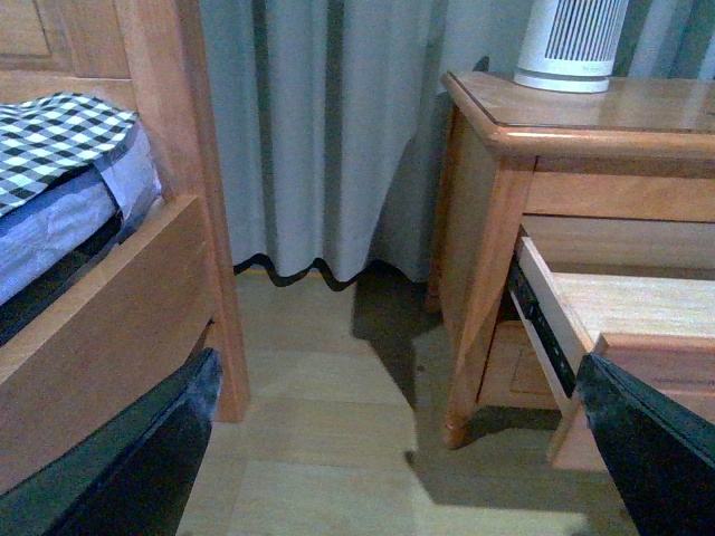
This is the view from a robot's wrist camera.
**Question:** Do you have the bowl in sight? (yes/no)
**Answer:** no

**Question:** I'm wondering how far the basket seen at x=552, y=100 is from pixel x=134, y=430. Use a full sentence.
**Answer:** I can't tell, because I don't see any basket.

**Question:** Where in the image do you see any bedding, and how far from the camera (in millimetres)?
**Answer:** x=57, y=135, 366mm

